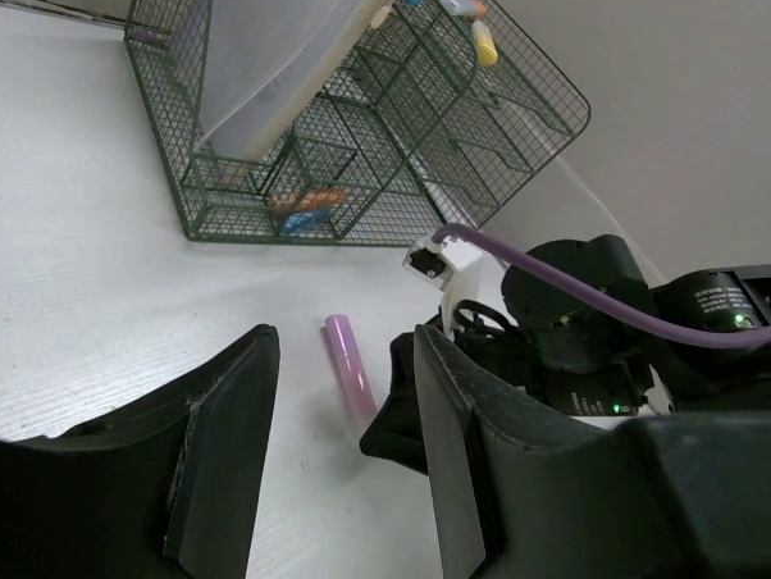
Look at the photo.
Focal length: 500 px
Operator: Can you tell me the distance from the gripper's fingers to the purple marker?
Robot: ~310 millimeters
